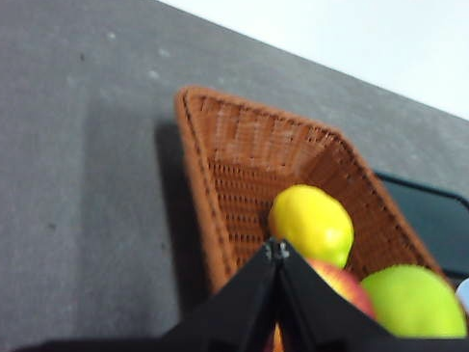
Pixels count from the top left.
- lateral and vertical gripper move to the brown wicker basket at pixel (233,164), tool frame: 42 millimetres left / 76 millimetres down.
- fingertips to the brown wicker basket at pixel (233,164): 298 millimetres.
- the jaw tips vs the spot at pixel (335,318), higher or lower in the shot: Higher.
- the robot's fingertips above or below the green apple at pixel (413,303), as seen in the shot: Above.
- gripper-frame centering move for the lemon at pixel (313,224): 27 millimetres right / 80 millimetres down.
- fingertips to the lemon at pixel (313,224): 188 millimetres.
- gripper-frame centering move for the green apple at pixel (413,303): 84 millimetres right / 101 millimetres down.
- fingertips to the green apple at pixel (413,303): 170 millimetres.
